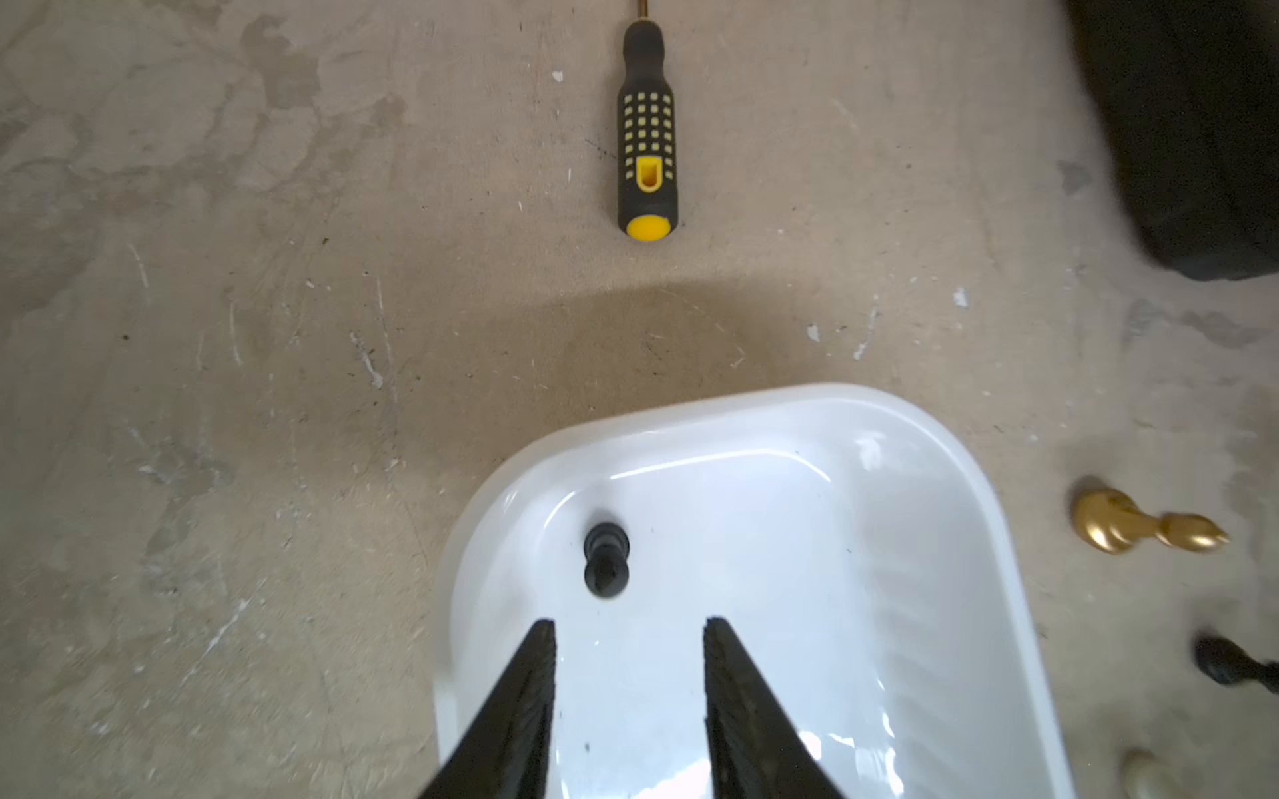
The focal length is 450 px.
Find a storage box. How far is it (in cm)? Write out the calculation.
Location: (795, 399)
Edge pixels: (435, 591), (1024, 591)
Size in the image = 1024 - 435 = 589 px
Real size ≈ 16.3 cm
Depth = focal length × real size / size in the image = 450 × 16.3 / 589 = 12.5 cm
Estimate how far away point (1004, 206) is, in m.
0.21
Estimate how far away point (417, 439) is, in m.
0.19
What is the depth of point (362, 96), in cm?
20.8
